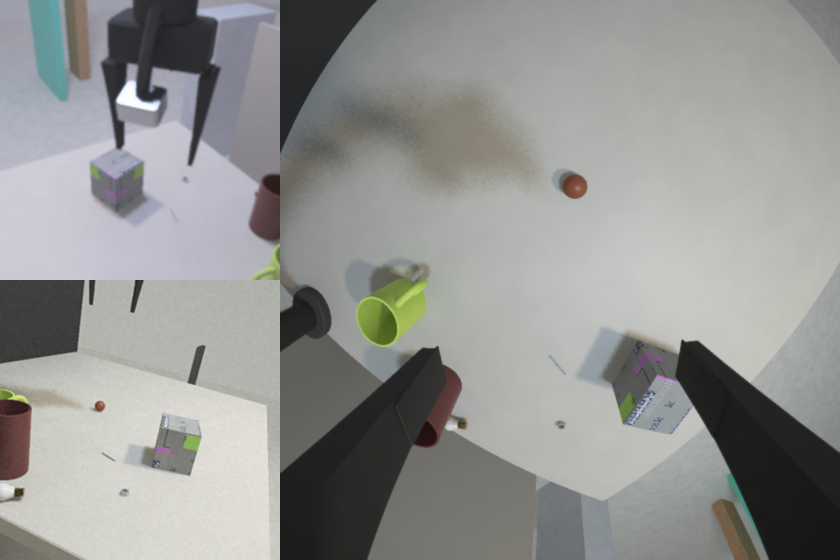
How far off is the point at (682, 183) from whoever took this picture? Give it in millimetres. 334 mm
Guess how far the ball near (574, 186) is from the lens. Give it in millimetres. 308 mm
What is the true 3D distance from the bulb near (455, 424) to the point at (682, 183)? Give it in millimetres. 489 mm
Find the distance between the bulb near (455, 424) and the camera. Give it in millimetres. 411 mm
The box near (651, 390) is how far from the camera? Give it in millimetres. 310 mm
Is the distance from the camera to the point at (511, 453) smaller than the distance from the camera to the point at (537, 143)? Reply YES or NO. NO
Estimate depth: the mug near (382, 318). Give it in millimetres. 345 mm
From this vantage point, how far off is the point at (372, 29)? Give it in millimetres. 258 mm
